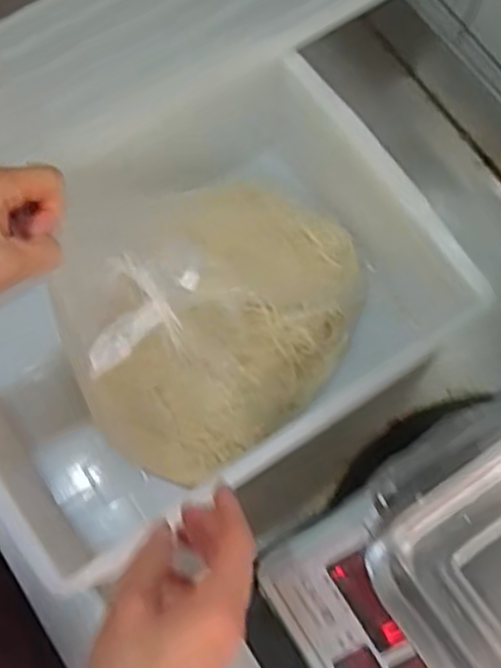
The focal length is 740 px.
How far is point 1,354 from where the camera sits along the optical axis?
69.4 cm

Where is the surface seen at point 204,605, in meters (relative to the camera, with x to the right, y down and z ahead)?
(-0.024, 0.140, 0.378)

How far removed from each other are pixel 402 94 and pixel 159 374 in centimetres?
39.4

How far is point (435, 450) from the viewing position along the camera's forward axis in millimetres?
529

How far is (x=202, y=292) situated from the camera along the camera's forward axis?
58.2 centimetres

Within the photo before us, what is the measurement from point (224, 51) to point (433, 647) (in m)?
0.501

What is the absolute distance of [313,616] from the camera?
507 mm

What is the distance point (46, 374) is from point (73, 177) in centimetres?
19.5

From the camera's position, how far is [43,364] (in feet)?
2.276

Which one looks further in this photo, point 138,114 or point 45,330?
point 45,330

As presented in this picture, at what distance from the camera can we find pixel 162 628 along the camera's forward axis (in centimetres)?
37.2

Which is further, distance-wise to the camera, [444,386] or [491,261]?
[491,261]

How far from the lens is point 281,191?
642 mm

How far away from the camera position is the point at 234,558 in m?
0.399

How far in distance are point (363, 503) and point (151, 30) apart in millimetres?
492

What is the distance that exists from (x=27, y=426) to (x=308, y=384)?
0.267 metres

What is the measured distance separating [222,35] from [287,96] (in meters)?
0.106

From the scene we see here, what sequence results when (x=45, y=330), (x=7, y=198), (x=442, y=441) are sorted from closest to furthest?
1. (x=7, y=198)
2. (x=442, y=441)
3. (x=45, y=330)

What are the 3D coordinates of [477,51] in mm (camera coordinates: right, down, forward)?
(283, -352, 945)

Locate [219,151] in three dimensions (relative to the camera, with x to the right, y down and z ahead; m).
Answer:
(-0.027, -0.153, 0.625)

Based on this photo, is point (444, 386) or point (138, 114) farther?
point (444, 386)

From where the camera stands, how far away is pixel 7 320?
2.276ft

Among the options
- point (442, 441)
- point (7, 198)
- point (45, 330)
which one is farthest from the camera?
point (45, 330)
